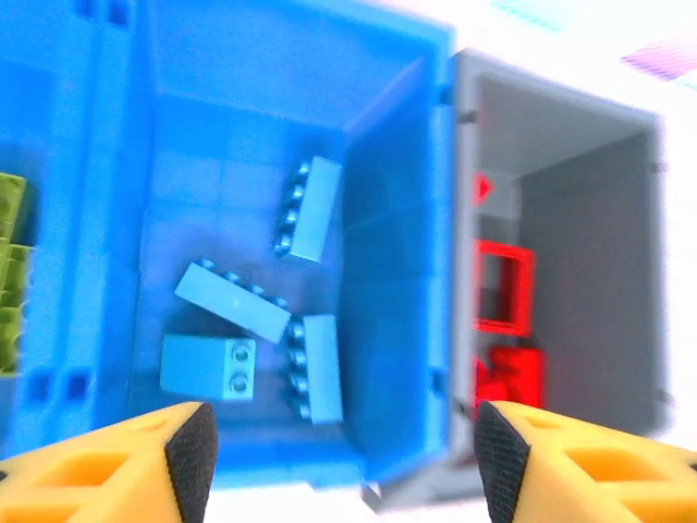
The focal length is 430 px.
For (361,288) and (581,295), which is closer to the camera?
(361,288)

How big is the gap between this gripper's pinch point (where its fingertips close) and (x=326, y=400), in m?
0.166

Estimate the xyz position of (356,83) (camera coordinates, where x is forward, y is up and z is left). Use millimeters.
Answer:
(238, 100, -8)

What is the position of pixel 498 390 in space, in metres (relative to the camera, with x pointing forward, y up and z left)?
(0.301, -0.090, -0.111)

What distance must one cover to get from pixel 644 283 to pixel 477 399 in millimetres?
127

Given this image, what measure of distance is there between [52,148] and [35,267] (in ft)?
0.133

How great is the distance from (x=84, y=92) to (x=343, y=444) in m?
0.215

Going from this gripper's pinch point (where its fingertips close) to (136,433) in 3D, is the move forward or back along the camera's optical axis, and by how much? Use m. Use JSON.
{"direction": "back", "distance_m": 0.019}

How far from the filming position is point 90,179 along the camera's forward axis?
0.483 feet

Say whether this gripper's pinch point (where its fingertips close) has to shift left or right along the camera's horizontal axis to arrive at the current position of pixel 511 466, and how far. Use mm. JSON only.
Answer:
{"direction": "right", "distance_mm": 29}

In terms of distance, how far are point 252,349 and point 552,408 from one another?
8.71 inches

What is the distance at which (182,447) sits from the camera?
0.075 metres

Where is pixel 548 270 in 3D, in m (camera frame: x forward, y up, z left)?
(0.321, -0.006, -0.155)

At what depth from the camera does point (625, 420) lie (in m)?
0.257

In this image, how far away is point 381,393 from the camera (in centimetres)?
22.9

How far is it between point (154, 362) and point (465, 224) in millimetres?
190

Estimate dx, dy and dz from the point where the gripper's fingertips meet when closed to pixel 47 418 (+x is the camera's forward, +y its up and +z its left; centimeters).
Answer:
(4.5, -1.5, 9.7)

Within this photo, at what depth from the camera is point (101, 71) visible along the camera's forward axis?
0.498 feet

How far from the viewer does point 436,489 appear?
0.244m

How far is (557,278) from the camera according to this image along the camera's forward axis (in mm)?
313

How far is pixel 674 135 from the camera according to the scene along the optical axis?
0.449 meters

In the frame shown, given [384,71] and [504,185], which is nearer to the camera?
[384,71]

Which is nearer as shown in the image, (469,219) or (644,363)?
(469,219)

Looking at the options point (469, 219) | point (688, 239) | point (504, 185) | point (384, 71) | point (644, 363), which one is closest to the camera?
point (469, 219)

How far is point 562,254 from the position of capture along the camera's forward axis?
12.21 inches

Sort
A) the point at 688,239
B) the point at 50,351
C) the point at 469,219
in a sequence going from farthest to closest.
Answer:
the point at 688,239, the point at 469,219, the point at 50,351

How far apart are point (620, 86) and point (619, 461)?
1.558 ft
